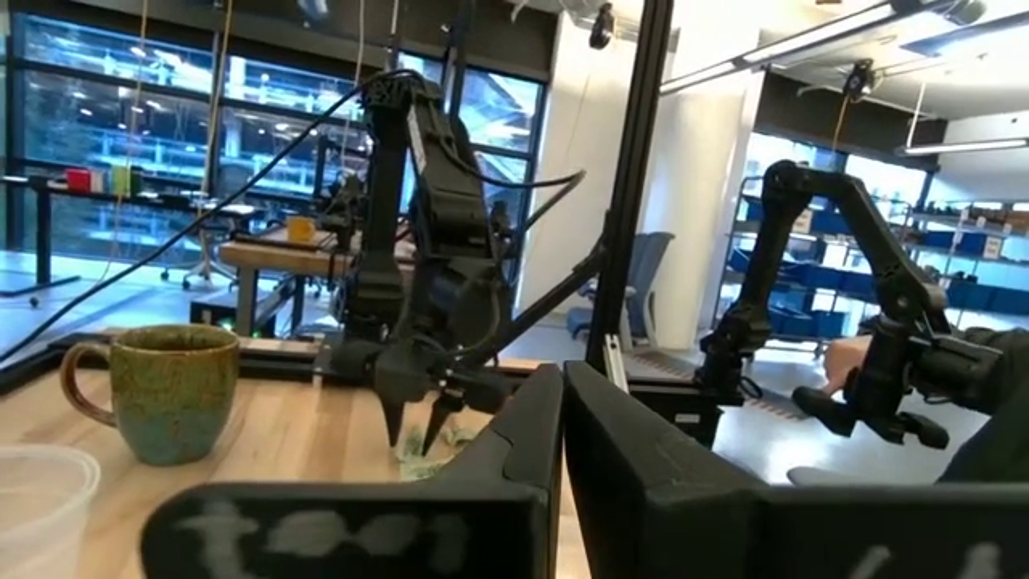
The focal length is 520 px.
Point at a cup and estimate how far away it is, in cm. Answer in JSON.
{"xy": [172, 362], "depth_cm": 46.3}
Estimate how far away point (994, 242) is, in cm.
447.1
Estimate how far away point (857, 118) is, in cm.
501.5
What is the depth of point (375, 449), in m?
0.58
